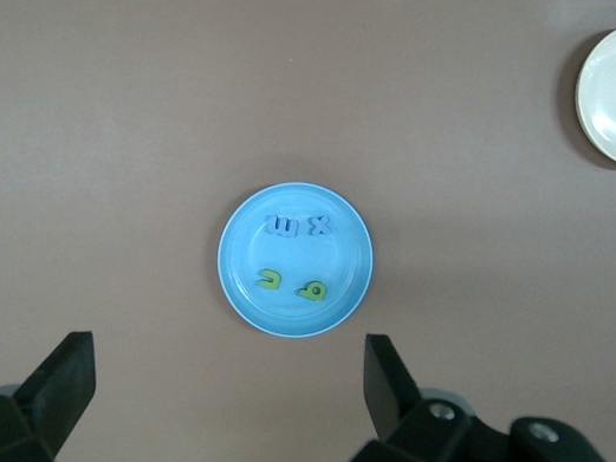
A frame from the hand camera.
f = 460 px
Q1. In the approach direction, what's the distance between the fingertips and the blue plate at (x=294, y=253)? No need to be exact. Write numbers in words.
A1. Forty-four centimetres

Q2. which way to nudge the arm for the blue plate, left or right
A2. Right

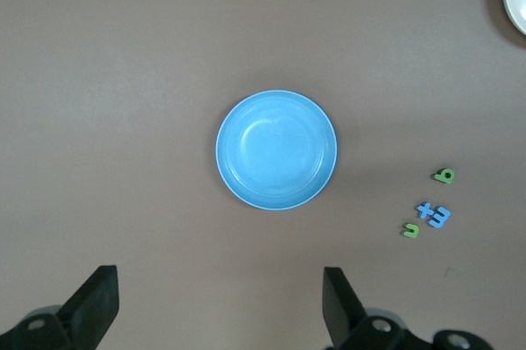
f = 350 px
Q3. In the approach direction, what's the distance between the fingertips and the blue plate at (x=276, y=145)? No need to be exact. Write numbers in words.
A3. Forty-three centimetres

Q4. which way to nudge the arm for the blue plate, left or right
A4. Right

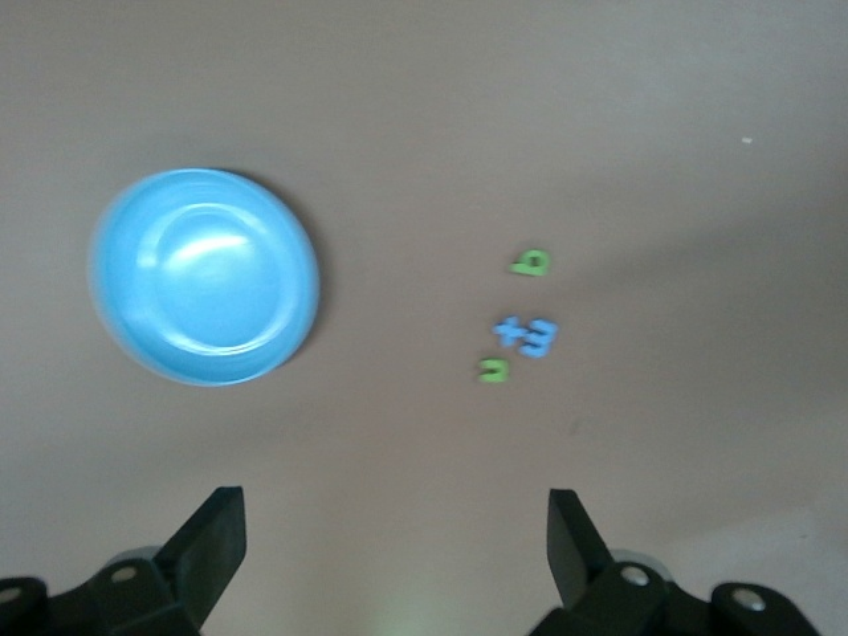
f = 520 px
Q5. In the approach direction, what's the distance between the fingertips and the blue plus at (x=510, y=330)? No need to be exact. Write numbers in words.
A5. Thirty-four centimetres

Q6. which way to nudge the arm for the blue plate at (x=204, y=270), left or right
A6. Left

